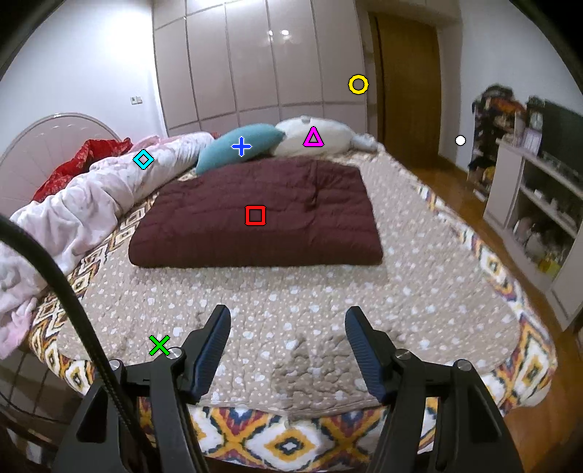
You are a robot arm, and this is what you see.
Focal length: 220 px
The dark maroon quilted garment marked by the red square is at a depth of 36.6 centimeters.
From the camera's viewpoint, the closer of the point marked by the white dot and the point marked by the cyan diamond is the point marked by the cyan diamond.
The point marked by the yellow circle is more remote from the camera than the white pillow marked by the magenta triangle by 73.6 centimeters.
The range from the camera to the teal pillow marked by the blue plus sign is 88.5 centimeters.
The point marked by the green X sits 26.8 centimeters from the camera.
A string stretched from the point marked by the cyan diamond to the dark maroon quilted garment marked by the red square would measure 78.6 centimeters.
